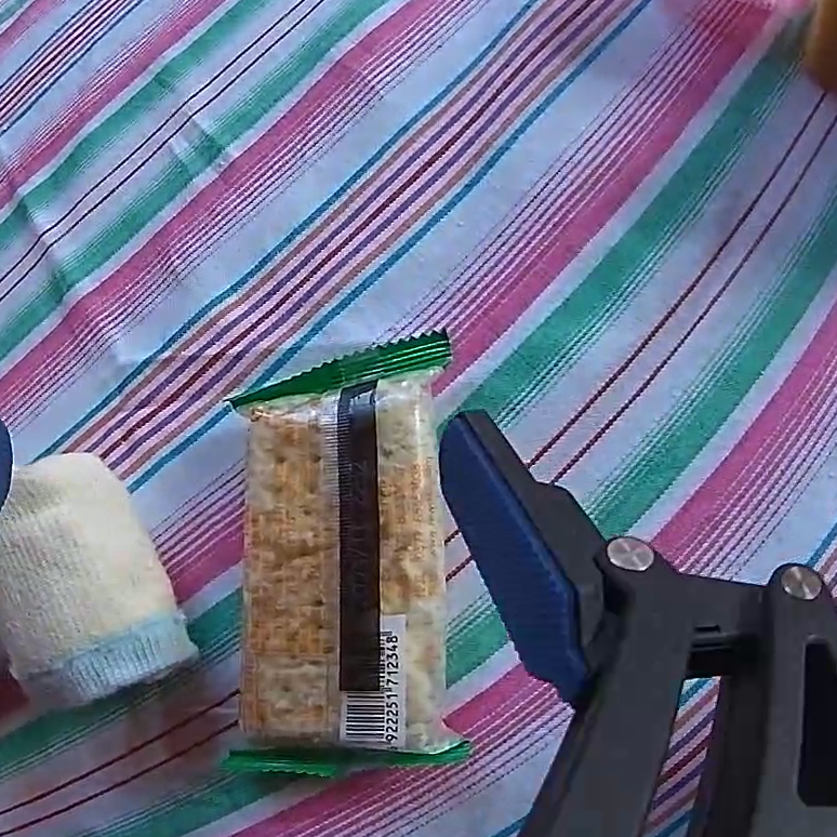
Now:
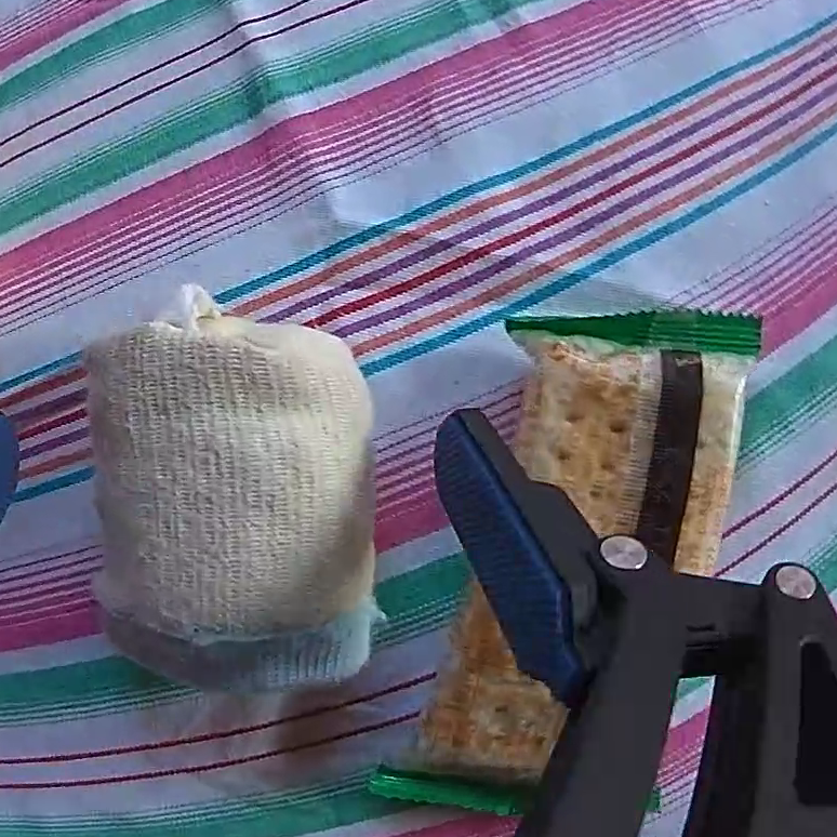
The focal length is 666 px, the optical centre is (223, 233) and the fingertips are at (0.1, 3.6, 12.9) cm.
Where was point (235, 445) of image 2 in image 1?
[26, 536]
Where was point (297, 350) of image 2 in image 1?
[53, 469]
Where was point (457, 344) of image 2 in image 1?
[218, 427]
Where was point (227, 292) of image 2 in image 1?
[62, 436]
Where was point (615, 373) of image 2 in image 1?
[298, 419]
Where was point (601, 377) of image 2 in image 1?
[288, 425]
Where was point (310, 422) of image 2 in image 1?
[61, 509]
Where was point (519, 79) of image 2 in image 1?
[232, 208]
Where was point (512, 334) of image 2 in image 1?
[238, 410]
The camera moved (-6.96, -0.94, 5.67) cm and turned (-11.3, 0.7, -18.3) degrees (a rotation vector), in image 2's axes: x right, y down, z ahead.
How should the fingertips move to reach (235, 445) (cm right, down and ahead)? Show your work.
Same point in image 1: (26, 536)
Lens distortion: too large to triangulate
Depth by eye ≈ 10.8 cm
Right of the camera ≈ 0.2 cm
Down from the camera ≈ 3.6 cm
From the fingertips = (right, down, depth) − fingertips = (0.2, 3.6, 10.8) − (0.1, 3.6, 12.9) = (0.1, 0.0, -2.1) cm
Is that point where the fingertips would close? yes
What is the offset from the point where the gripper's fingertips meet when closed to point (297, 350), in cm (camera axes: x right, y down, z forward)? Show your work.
Same point in image 1: (53, 469)
Lens distortion: noticeable, but triangulation still works here
With the camera's turn undone = (53, 469) rotated by (11.3, -0.7, 18.3) degrees = (8, 269)
Shift in x = 8 − 297 = -289 px
Pixels from centre = 8 − 223 = -215 px
Depth = (focal length × move right − pixels from centre × move ahead) / shift = (666 × (-6.96) − (-215) × 5.67) / (-289) = (-4635.36 − (-1219.05)) / (-289) = -3416.31 / (-289) = 11.8 cm
Right of the camera = (x − centre x) × depth / focal length = (297 − 223) × 11.8 / 666 = 1.3 cm
Down from the camera = (y − centre y) × depth / focal length = (350 − 233) × 11.8 / 666 = 2.1 cm
From the fingertips = (right, down, depth) − fingertips = (1.3, 2.1, 11.8) − (0.1, 3.6, 12.9) = (1.2, -1.5, -1.1) cm
Is that point where the fingertips would close? maybe
